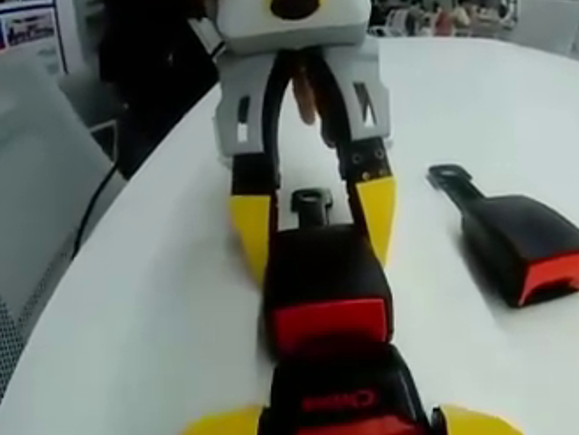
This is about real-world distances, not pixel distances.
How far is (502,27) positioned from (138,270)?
528.4cm

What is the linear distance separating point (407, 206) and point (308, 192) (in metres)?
0.075

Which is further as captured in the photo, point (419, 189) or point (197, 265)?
point (419, 189)

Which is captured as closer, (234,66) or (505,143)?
(234,66)

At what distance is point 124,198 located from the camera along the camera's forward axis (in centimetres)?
35.5

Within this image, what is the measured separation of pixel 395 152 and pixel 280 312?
0.836 ft

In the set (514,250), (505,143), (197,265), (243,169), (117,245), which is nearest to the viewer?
(514,250)

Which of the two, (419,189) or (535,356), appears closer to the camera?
(535,356)

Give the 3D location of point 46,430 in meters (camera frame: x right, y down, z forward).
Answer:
(-0.125, 0.099, 0.132)

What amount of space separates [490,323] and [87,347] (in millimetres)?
215

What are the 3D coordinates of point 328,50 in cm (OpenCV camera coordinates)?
(1.9, -9.4, 19.2)

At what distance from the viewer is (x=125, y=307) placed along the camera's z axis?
0.207 meters

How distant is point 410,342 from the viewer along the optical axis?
0.505ft

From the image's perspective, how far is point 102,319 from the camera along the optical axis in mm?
199

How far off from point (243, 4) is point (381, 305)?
145 mm

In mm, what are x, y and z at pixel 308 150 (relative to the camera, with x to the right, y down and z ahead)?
(19, -69, 377)

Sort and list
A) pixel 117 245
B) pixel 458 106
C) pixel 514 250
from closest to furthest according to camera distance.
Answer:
pixel 514 250, pixel 117 245, pixel 458 106

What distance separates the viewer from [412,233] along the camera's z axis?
22.8cm

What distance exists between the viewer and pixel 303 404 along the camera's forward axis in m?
0.108

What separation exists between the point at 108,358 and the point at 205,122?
45.2cm

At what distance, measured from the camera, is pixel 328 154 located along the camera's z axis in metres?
0.365

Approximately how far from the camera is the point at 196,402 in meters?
0.144

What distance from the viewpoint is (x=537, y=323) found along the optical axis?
5.73 inches
